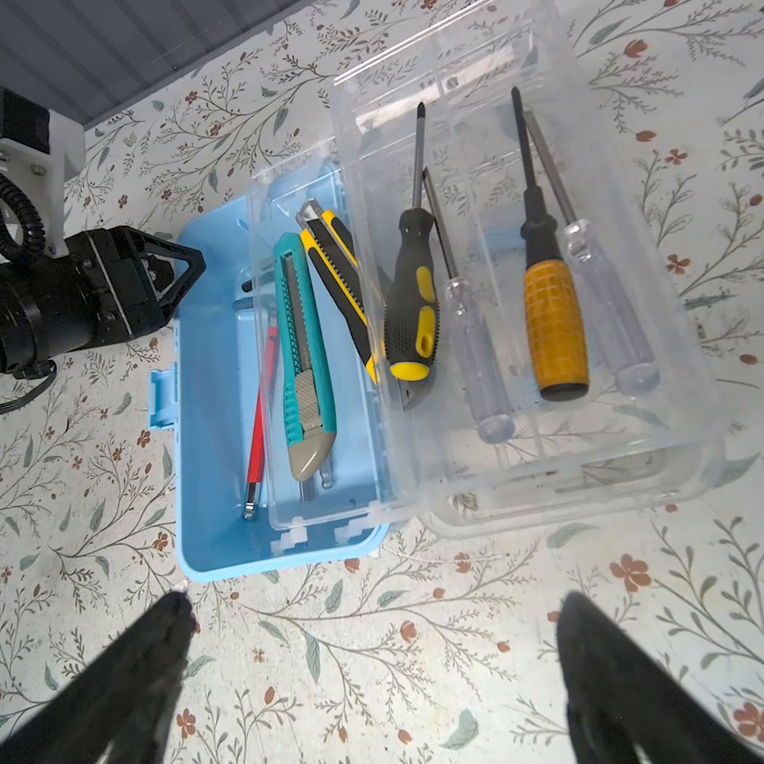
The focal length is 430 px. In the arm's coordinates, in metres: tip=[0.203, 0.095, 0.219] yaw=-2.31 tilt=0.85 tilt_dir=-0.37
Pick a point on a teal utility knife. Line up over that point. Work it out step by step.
Teal utility knife: pixel (305, 370)
Spot straight below the gripper: (494, 551)
Offset right in the image ~ -0.094 m
Offset up in the image ~ 0.103 m
Image right, in the arm's axes = (cos(yaw), sin(yaw)) = (cos(-2.31), sin(-2.31)) = (-0.674, -0.739)
Image up, in the arm's axes = (-sin(yaw), cos(yaw)) = (0.739, -0.674)
Move = offset right * image right + offset up * image up = -0.094 * (-0.674, -0.739) + 0.103 * (0.739, -0.674) = (0.139, 0.000) m
New position = tip + move = (0.203, 0.095) + (0.139, 0.000) = (0.342, 0.095) m
Length of the move = sqrt(0.139**2 + 0.000**2) = 0.139 m
Already lined up (within 0.02 m)? 0.139 >= 0.02, so no
